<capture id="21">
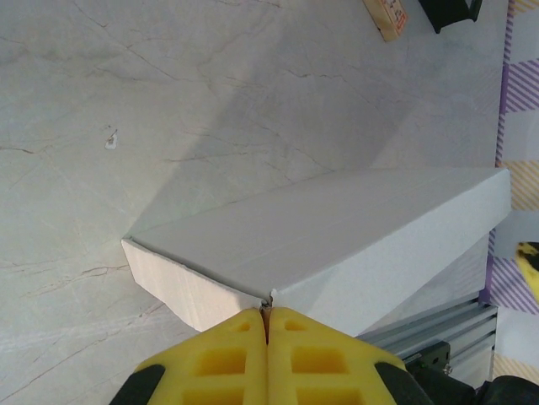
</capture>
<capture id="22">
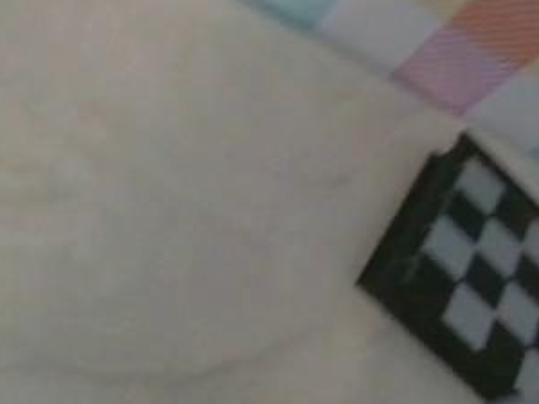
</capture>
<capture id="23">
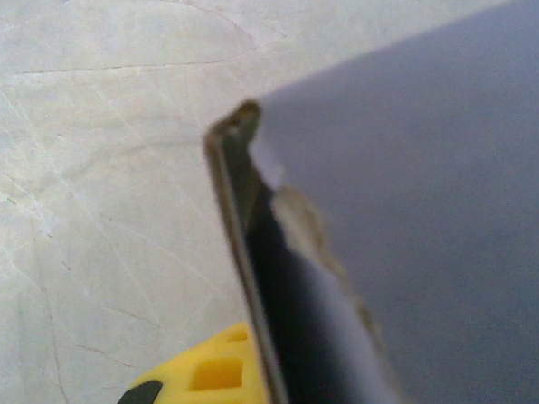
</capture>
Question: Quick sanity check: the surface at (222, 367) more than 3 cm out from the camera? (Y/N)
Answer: Y.

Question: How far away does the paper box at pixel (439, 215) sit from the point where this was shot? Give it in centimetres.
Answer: 16.4

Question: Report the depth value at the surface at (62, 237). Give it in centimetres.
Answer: 15.1

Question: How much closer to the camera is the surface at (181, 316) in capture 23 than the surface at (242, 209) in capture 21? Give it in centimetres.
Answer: 6.0

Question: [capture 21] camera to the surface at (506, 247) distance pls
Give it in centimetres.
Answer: 58.9

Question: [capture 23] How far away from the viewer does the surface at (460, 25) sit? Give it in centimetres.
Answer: 20.0

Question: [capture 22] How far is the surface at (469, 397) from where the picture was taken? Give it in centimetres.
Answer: 55.5

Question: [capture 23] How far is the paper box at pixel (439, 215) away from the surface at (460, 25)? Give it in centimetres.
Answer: 11.6

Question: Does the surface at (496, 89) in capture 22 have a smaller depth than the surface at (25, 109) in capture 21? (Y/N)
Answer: N.

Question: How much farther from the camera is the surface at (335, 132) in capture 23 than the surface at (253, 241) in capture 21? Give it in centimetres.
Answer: 3.1

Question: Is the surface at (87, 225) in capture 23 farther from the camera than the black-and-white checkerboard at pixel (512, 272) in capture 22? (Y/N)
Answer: N.

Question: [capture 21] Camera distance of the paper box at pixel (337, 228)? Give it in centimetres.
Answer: 14.4

